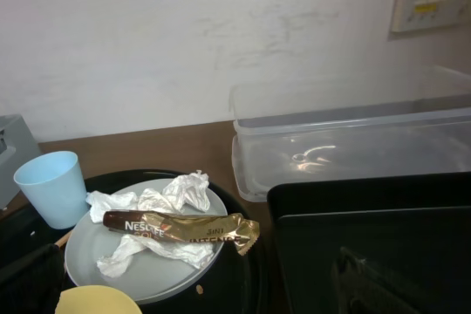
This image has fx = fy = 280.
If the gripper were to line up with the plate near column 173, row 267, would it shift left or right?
left

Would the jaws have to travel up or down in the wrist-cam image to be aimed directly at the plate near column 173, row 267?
down

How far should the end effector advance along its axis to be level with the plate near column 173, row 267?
approx. 15.0 cm

